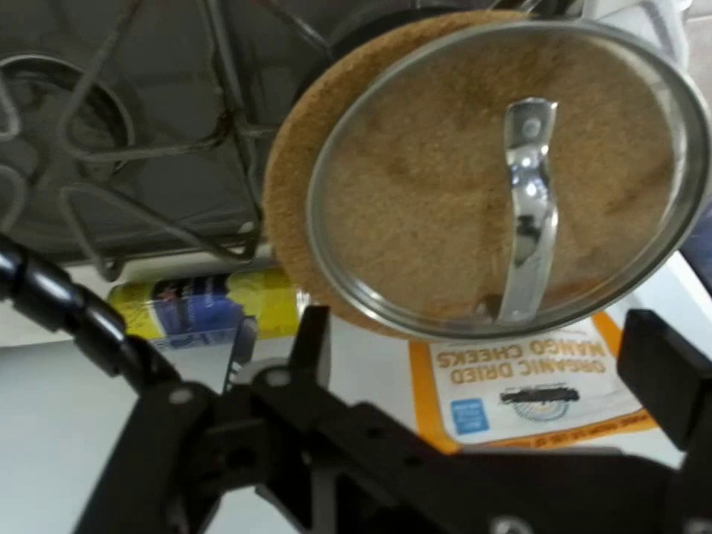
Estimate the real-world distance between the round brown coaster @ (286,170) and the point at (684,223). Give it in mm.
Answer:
about 171 mm
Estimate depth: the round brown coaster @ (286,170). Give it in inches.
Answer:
about 8.7 in
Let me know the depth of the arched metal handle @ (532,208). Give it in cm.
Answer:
about 21.3 cm
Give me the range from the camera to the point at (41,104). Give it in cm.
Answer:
about 33.3 cm
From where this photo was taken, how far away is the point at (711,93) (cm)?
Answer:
about 129.1 cm
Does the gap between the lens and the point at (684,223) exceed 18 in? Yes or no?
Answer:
no
